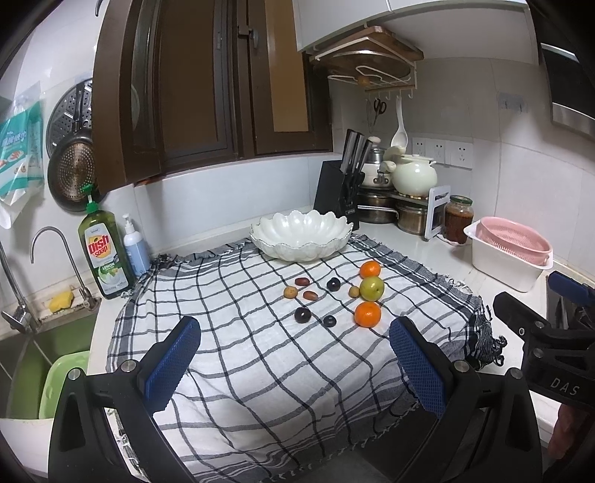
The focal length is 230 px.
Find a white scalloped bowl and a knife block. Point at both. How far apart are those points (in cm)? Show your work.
White scalloped bowl: at (296, 237), depth ≈ 70.8 cm
Knife block: at (333, 195), depth ≈ 69.7 cm
Offset in the image plane ≈ 17.7 cm
Depth offset = 70.8 - 69.7 = 1.1 cm
Straight-line distance = sqrt(offset in the image plane^2 + depth offset^2) = sqrt(17.7^2 + 1.1^2) = 17.7 cm
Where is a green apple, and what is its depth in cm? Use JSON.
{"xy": [372, 285], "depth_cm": 39.9}
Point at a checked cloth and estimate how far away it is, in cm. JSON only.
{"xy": [273, 395], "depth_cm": 25.5}
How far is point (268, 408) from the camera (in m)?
0.24
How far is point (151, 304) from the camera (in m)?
0.43
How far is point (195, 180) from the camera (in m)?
0.60
